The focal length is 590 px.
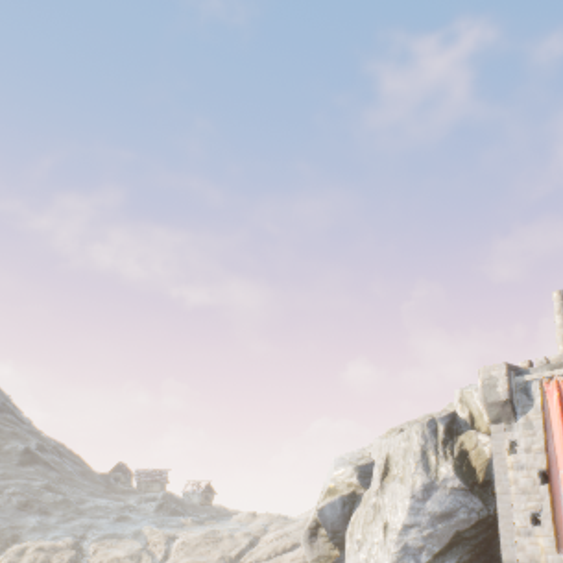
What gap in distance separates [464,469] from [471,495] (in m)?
1.59

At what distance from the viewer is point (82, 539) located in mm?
73279

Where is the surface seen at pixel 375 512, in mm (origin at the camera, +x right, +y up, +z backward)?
(5718, -14160, -34720)

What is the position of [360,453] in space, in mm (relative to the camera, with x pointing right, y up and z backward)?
(6025, -13224, -43725)

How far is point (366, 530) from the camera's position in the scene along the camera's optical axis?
1374 inches

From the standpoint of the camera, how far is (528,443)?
90.7 feet

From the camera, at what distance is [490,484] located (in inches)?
1196

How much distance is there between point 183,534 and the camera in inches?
3040

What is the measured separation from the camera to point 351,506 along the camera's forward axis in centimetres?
3920

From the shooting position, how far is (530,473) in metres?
27.2

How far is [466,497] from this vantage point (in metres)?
30.6

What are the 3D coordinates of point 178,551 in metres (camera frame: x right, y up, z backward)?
(-12.49, -32.96, -69.29)

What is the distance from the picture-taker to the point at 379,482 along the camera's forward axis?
1426 inches
